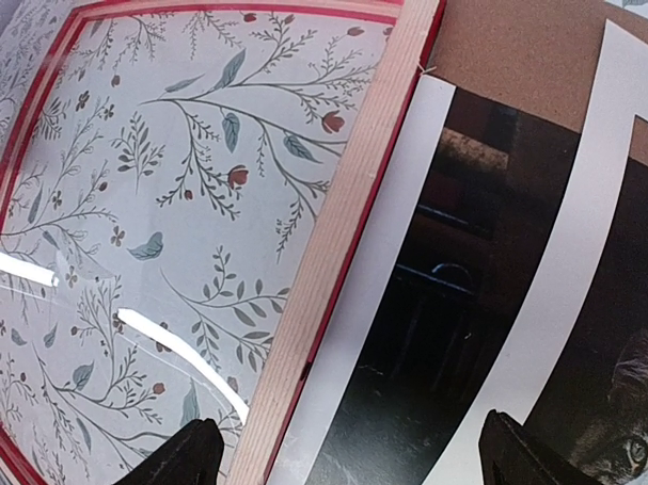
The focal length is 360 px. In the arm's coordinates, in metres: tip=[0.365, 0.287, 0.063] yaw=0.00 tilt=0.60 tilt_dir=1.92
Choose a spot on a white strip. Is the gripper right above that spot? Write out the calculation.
White strip: pixel (638, 82)
Spot straight below the gripper: (374, 395)
Offset right in the image ≈ 0.141 m
Offset up in the image ≈ 0.137 m
Image right, in the arm's axes = (cos(yaw), sin(yaw)) = (cos(0.00), sin(0.00)) = (1.000, 0.000)
Image up, in the arm's axes = (-sin(yaw), cos(yaw)) = (0.000, 1.000)
Move = offset right × image right + offset up × image up = 0.141 × (1.000, 0.000) + 0.137 × (0.000, 1.000) = (0.141, 0.137) m
Target = tip + move = (0.365, 0.287) + (0.141, 0.137) = (0.506, 0.424) m
Distance to move = √(0.141² + 0.137²) = 0.197 m
Lined up (within 0.02 m)? 0.197 ≥ 0.02, so no
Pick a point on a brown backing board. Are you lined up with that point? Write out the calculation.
Brown backing board: pixel (523, 53)
Spot straight below the gripper: (374, 395)
Offset right in the image ≈ 0.078 m
Offset up in the image ≈ 0.150 m
Image right, in the arm's axes = (cos(yaw), sin(yaw)) = (cos(0.00), sin(0.00)) = (1.000, 0.000)
Image up, in the arm's axes = (-sin(yaw), cos(yaw)) = (0.000, 1.000)
Move = offset right × image right + offset up × image up = 0.078 × (1.000, 0.000) + 0.150 × (0.000, 1.000) = (0.078, 0.150) m
Target = tip + move = (0.365, 0.287) + (0.078, 0.150) = (0.443, 0.437) m
Distance to move = √(0.078² + 0.150²) = 0.169 m
Lined up (within 0.02 m)? 0.169 ≥ 0.02, so no
